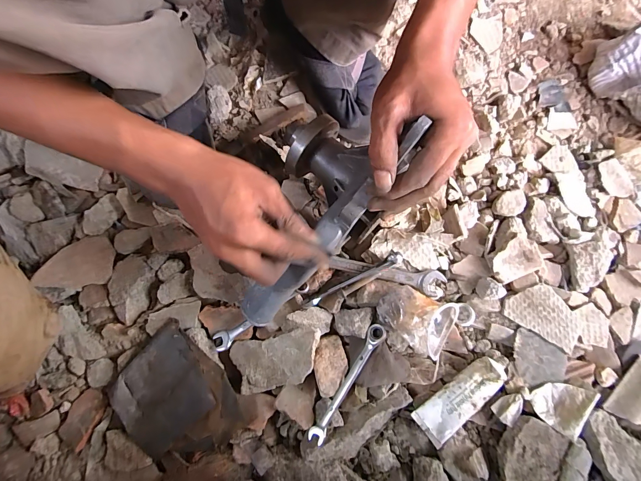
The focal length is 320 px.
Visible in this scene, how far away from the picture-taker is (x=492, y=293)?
0.394 m

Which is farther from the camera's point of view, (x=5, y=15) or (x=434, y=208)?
(x=434, y=208)

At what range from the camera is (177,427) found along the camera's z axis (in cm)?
37.9

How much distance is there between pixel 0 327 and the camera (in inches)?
13.36

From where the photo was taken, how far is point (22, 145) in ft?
1.406

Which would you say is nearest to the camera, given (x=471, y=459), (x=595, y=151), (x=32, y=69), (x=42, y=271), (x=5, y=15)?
(x=5, y=15)

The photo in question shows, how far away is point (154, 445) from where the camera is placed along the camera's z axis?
377mm

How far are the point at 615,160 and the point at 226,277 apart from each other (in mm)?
540

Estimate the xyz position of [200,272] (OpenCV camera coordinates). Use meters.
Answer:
(-0.155, 0.042, 0.416)

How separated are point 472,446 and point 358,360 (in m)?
0.159

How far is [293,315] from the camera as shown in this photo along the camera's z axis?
40.9 centimetres

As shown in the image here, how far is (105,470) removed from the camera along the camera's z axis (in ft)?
1.229

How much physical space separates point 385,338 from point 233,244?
0.233 metres

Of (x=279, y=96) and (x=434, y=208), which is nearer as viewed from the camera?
(x=434, y=208)

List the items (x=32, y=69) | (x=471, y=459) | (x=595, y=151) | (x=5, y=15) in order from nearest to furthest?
(x=5, y=15) → (x=32, y=69) → (x=471, y=459) → (x=595, y=151)

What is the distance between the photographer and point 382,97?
23.4 centimetres

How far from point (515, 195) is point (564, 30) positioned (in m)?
0.269

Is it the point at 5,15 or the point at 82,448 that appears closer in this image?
the point at 5,15

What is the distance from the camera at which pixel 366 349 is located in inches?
15.42

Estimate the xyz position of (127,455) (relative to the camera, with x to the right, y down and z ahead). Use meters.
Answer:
(-0.227, 0.252, 0.379)

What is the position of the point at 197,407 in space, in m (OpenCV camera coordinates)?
(-0.145, 0.198, 0.381)

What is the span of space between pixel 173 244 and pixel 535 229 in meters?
0.480

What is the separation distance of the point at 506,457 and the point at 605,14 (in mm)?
612
